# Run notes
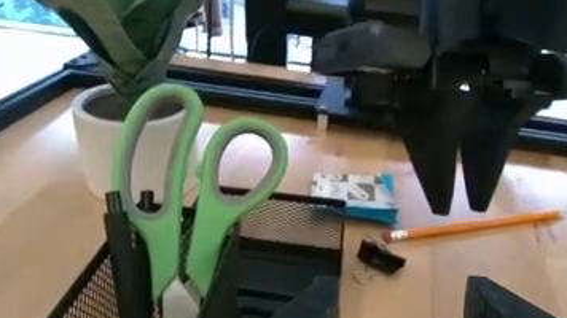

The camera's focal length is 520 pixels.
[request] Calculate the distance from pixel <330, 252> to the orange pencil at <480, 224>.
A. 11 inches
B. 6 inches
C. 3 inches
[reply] B. 6 inches
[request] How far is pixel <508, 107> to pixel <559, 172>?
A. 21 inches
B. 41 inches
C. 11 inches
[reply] C. 11 inches
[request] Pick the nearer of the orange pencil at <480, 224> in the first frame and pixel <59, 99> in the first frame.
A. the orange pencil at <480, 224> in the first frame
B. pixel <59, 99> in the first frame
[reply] A. the orange pencil at <480, 224> in the first frame
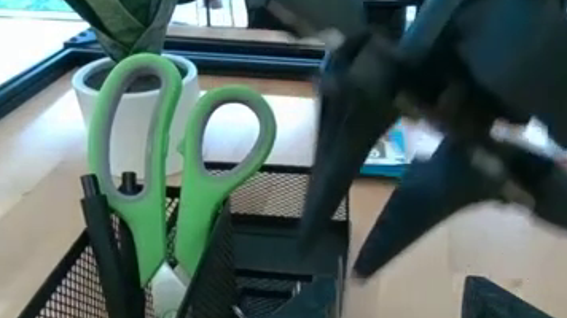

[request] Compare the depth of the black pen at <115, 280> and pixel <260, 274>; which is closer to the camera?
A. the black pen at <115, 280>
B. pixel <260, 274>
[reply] A. the black pen at <115, 280>
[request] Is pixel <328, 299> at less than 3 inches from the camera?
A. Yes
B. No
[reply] B. No
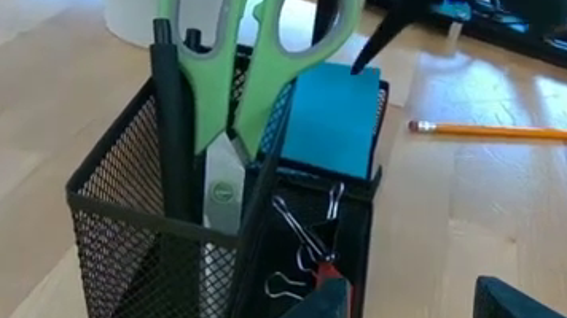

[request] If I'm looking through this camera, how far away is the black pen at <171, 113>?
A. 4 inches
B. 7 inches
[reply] B. 7 inches
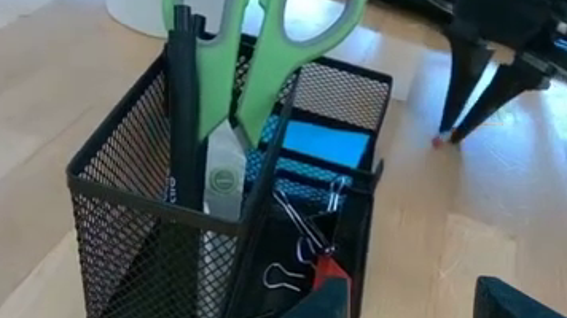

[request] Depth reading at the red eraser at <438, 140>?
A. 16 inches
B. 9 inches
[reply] A. 16 inches
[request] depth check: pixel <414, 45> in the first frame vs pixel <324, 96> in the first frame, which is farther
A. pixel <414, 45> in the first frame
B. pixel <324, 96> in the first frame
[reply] B. pixel <324, 96> in the first frame
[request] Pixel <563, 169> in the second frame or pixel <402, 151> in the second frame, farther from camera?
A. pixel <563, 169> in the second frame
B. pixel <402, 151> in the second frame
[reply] B. pixel <402, 151> in the second frame
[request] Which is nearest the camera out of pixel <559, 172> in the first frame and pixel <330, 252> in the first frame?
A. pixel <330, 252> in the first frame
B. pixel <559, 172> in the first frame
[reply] A. pixel <330, 252> in the first frame
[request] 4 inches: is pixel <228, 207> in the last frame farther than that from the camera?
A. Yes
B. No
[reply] A. Yes
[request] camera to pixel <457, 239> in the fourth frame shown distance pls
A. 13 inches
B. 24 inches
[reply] A. 13 inches
